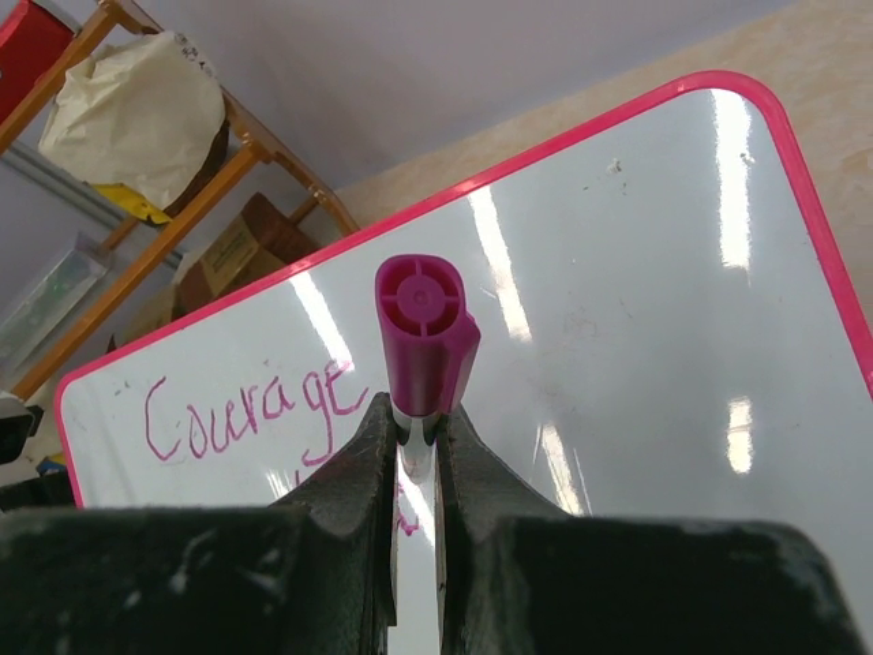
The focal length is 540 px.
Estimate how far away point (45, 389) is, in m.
0.544
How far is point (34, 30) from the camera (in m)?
0.422
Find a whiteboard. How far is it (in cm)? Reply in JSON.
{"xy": [674, 367], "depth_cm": 18.4}
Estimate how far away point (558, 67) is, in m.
0.506
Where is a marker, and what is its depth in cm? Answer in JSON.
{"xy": [431, 337], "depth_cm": 7.1}
